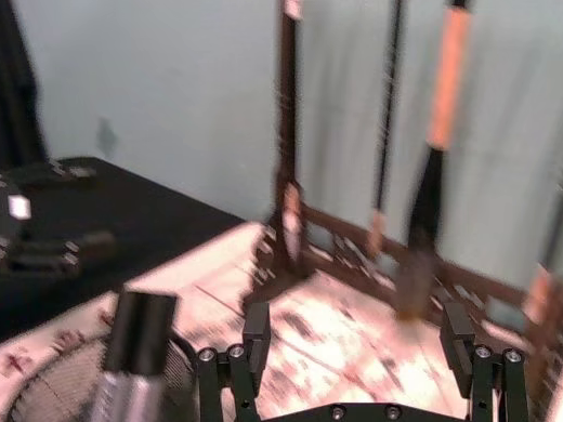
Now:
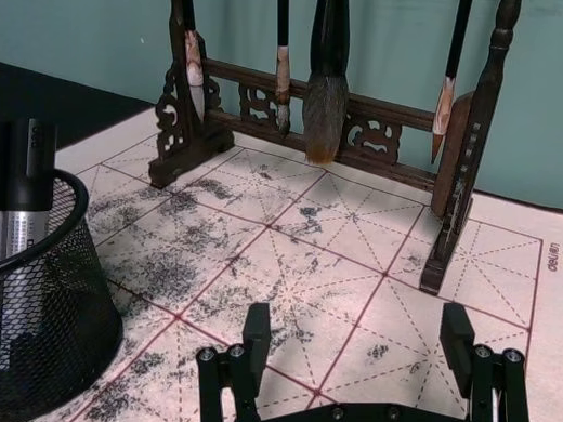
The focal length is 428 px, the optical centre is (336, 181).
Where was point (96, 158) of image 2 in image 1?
[192, 278]
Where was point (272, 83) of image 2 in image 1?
[363, 238]
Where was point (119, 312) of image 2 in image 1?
out of view
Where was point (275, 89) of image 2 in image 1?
[366, 244]
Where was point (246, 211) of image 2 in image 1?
[327, 355]
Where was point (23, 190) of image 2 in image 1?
[146, 362]
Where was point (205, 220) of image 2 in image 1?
[287, 361]
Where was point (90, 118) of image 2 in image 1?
[189, 233]
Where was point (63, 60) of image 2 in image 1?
[172, 172]
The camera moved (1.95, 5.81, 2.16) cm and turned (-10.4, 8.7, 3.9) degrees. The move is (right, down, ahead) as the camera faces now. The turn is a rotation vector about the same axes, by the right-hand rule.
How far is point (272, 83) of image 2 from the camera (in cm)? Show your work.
Match in image 1: (363, 238)
Lens distortion: small
Corrected for the turn = (363, 238) rotated by (10.4, -8.7, -3.9) degrees = (299, 160)
Shift in y = 160 − 83 = 77 px
Pixels from centre = 160 − 181 = -21 px
Depth = (focal length × move down − pixels from centre × move ahead) / shift = (428 × 5.81 − (-21) × 2.16) / 77 = (2486.68 − (-45.36)) / 77 = 2532.04 / 77 = 32.9 cm
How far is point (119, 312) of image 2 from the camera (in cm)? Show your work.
Match in image 1: out of view, so can't triangulate
Depth ≈ 26.4 cm
